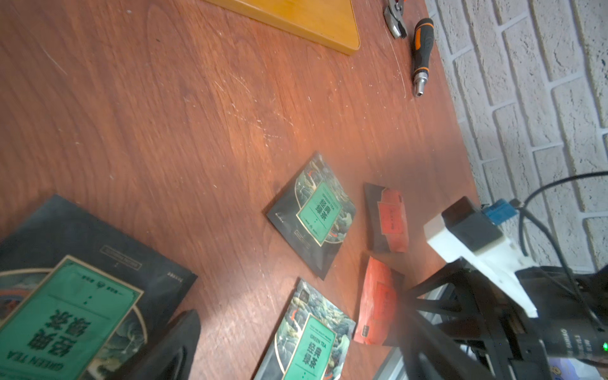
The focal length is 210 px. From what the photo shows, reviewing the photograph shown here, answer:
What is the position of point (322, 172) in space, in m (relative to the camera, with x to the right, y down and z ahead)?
(0.024, -0.022, 0.218)

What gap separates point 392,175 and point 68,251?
0.32m

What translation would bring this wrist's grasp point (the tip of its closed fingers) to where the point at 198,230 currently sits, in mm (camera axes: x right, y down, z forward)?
(-68, -29, 49)

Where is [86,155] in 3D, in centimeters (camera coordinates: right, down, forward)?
(-11.7, -2.1, 11.7)

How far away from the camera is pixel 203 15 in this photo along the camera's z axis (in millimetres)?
169

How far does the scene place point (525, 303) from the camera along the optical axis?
0.16m

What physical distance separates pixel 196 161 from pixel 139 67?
6.5cm

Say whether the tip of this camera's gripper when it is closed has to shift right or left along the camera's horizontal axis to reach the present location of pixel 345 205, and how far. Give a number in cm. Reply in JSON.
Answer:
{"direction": "right", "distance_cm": 5.0}

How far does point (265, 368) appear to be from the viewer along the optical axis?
0.16 metres

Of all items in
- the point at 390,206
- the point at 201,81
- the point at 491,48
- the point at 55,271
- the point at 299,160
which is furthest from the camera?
the point at 491,48

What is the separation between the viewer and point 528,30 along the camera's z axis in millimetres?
441

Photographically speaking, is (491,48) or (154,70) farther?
(491,48)

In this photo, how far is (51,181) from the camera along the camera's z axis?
0.11 m

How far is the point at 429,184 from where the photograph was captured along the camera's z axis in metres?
0.37

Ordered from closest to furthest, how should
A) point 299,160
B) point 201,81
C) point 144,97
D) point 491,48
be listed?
point 144,97
point 201,81
point 299,160
point 491,48

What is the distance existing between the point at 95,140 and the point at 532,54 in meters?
0.73

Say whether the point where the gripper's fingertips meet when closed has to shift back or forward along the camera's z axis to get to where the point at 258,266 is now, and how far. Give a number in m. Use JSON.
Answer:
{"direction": "forward", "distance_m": 0.070}

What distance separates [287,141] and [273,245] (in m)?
0.09

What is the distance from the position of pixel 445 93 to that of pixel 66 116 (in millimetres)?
619

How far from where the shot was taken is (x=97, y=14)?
0.424ft

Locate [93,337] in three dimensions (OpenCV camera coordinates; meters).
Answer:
(-0.103, 0.067, 0.107)

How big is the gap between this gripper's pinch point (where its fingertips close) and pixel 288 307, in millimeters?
86

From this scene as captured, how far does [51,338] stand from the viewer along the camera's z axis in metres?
0.10

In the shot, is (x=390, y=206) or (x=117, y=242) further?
(x=390, y=206)

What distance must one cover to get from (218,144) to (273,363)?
16.0 centimetres

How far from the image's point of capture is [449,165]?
1.433ft

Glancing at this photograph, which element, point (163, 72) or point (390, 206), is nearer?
point (163, 72)
